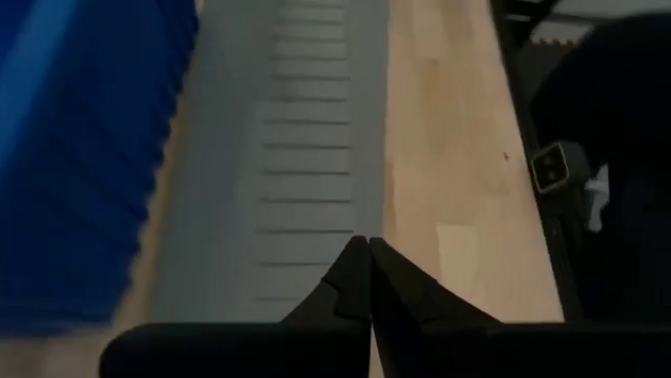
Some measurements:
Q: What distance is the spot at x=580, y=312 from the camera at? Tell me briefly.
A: About 32.4cm from the camera.
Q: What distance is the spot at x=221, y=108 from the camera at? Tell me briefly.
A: About 39.1cm from the camera.
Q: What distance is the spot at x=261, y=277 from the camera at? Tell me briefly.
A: About 31.9cm from the camera.
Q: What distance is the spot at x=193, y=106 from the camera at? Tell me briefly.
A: About 38.9cm from the camera.
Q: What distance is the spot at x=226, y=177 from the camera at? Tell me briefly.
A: About 35.7cm from the camera.
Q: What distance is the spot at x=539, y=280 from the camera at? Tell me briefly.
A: About 33.9cm from the camera.
